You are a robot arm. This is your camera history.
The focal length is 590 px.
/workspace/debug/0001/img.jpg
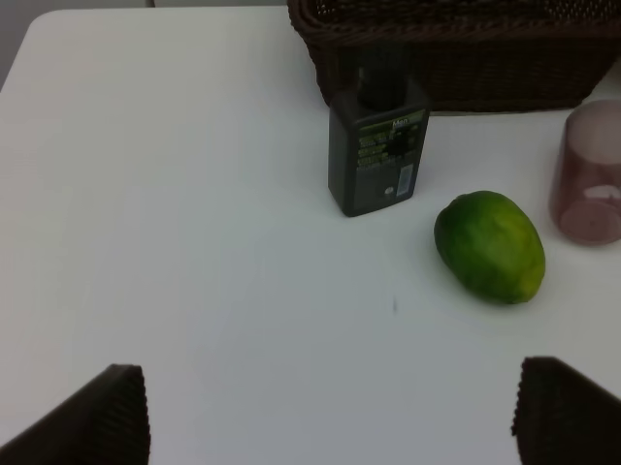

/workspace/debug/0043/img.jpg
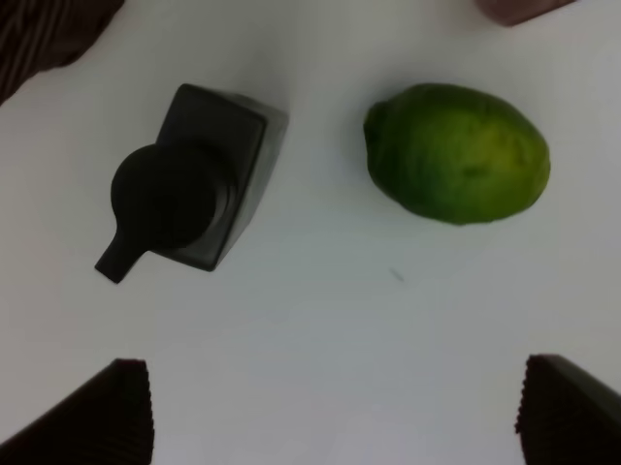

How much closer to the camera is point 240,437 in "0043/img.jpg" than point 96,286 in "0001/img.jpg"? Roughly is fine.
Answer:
5 cm.
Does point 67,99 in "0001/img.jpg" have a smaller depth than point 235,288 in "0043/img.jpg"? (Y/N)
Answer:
N.
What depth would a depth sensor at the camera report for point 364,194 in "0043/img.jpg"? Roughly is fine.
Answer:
Approximately 28 cm.
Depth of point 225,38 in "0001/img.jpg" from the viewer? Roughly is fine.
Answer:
Approximately 55 cm.
